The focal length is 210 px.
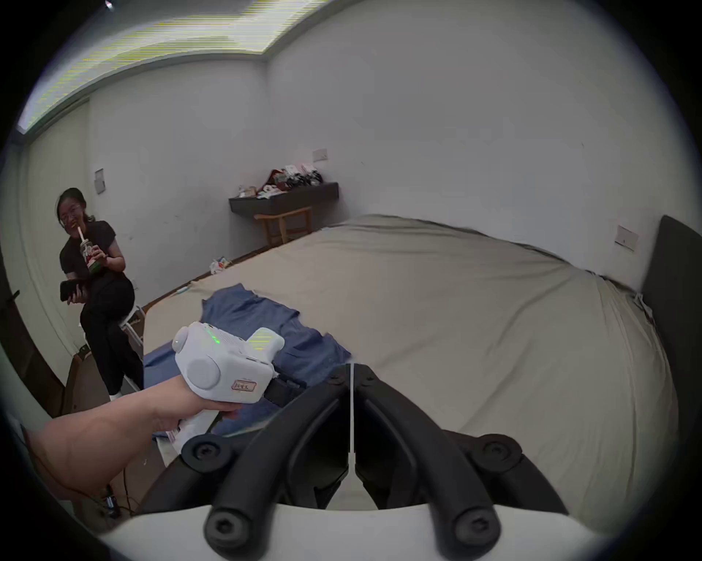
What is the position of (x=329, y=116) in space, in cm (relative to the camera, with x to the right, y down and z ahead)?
(-16.6, -126.9, 127.4)

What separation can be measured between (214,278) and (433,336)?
84.8cm

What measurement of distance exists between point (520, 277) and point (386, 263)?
0.526 meters

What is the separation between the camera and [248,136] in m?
1.578

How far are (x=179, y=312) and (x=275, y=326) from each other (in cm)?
41.7

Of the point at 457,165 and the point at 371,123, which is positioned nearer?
the point at 457,165

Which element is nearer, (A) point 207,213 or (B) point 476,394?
(B) point 476,394

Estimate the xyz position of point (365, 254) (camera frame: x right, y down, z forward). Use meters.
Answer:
(0.061, -0.110, 0.838)

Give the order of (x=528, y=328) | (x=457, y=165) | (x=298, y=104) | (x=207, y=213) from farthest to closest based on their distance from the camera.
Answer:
(x=207, y=213) → (x=298, y=104) → (x=457, y=165) → (x=528, y=328)

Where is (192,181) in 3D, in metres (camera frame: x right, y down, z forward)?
(-1.448, -0.910, 1.398)

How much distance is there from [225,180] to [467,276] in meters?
2.095

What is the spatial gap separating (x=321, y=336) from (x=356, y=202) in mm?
1295

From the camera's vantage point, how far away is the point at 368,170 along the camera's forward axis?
131.8cm

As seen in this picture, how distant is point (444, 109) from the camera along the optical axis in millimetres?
807

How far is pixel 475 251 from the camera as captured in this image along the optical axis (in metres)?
0.811

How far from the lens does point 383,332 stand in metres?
0.457

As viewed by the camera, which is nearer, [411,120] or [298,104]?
[411,120]

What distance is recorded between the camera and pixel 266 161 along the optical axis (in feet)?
6.136

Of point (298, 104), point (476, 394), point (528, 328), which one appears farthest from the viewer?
point (298, 104)

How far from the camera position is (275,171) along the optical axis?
4.544 feet

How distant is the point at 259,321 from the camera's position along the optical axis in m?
0.504

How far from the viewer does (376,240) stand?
0.967 m

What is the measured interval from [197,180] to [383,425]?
2202 mm
